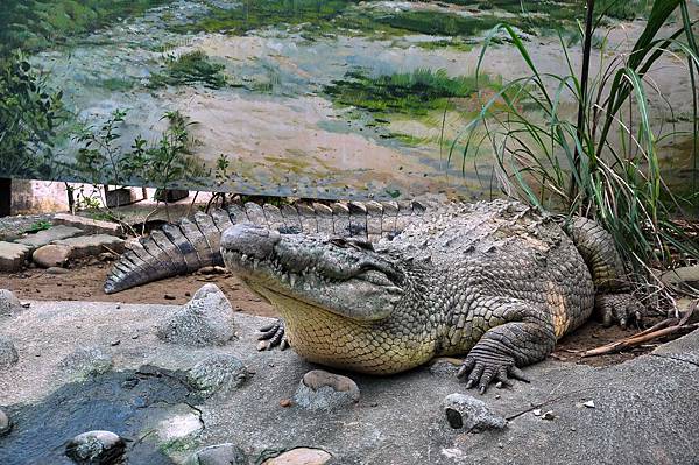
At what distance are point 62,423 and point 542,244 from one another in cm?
221

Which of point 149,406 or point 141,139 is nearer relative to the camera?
point 149,406

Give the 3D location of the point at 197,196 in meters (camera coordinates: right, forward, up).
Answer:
(-1.41, 6.77, 0.33)

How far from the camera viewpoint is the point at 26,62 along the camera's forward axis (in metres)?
6.86

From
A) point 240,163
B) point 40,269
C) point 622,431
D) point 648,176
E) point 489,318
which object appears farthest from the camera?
point 240,163

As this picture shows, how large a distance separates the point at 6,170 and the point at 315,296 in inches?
217

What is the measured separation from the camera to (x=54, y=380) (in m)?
2.70

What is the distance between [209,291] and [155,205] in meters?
3.74

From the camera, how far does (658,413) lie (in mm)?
2248

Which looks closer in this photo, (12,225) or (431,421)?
(431,421)

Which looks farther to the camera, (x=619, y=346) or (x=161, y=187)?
(x=161, y=187)

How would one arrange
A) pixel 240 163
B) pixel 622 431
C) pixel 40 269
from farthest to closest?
pixel 240 163
pixel 40 269
pixel 622 431

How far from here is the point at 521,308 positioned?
293 cm

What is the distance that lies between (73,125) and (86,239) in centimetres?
167

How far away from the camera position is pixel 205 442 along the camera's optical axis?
2256 millimetres

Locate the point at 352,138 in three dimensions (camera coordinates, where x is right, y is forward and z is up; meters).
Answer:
(0.02, 6.23, 0.80)

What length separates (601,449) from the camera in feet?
6.84

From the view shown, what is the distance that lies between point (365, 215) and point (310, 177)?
1.35 m

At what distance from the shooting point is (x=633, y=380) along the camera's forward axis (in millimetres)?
2443

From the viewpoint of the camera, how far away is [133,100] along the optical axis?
663cm

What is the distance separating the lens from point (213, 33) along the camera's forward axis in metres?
6.46

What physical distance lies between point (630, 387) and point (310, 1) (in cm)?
480

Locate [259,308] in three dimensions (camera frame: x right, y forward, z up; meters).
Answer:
(-0.52, 4.25, -0.44)
